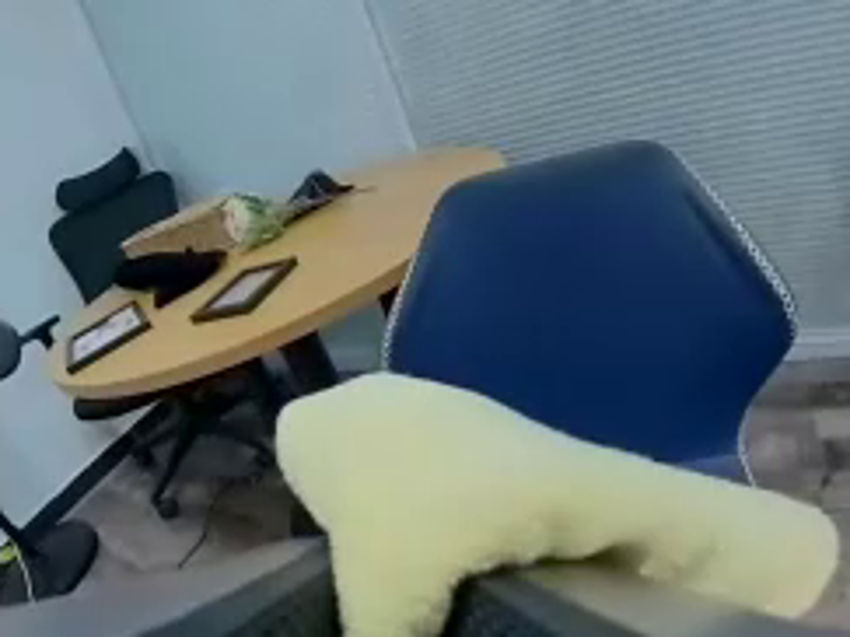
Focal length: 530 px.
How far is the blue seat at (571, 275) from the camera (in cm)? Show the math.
True size ≈ 41.3 cm
Opposite edges: (429, 228), (787, 347)
Size in pixels = √((787 − 429)² + (347 − 228)²) = 377 px
Depth = focal length × true size ÷ size in pixels = 530 × 41.3 ÷ 377 = 58.1 cm
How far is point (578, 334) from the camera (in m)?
0.573
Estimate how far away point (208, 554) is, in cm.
131.5
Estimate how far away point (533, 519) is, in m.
0.088
